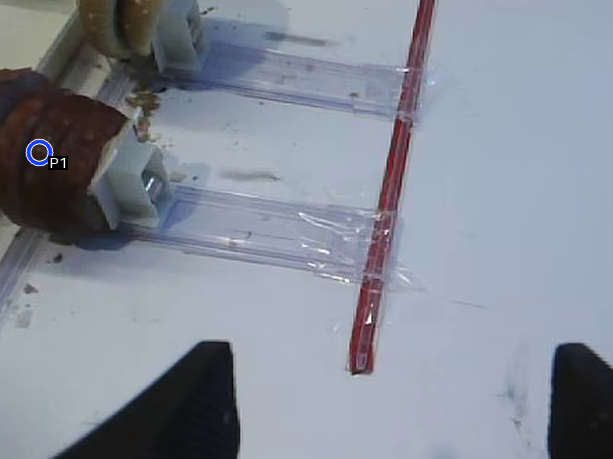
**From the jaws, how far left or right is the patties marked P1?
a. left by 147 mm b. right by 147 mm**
a

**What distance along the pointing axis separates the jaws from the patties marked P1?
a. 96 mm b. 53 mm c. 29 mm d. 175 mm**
d

